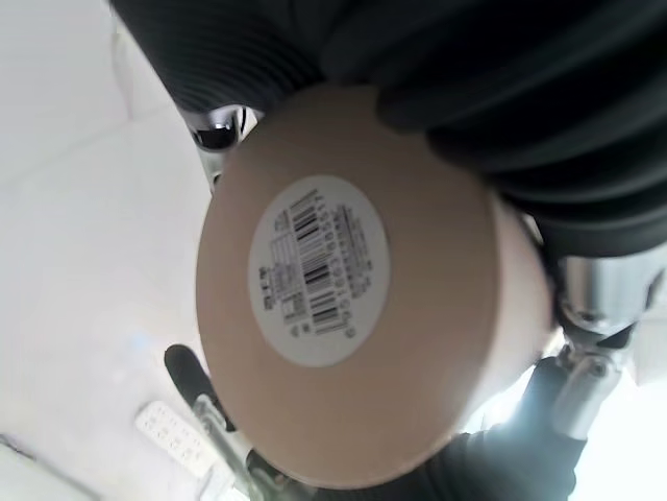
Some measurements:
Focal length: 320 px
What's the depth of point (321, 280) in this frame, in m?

0.073m

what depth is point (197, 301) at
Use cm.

10.1cm

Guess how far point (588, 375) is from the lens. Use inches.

4.2in

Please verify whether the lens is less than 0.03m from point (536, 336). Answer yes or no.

no

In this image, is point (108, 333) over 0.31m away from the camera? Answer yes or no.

yes

